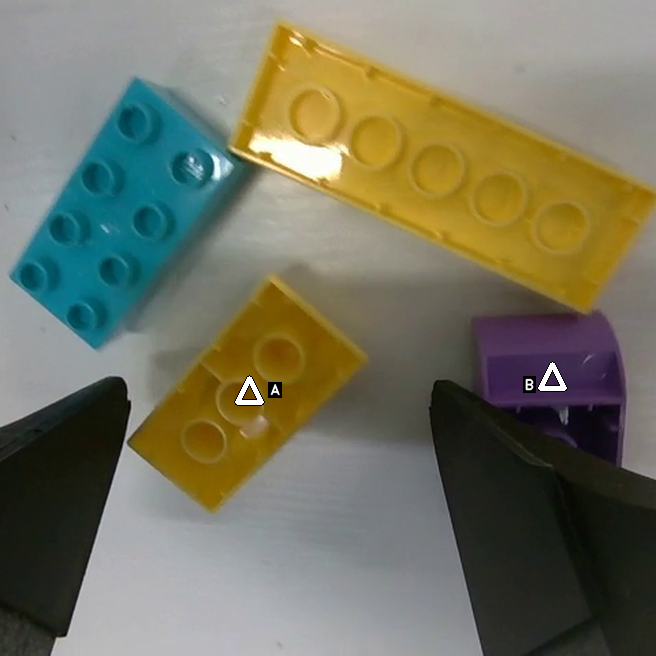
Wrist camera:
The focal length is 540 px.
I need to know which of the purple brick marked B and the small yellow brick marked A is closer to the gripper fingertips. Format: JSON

{"value": "small yellow brick"}

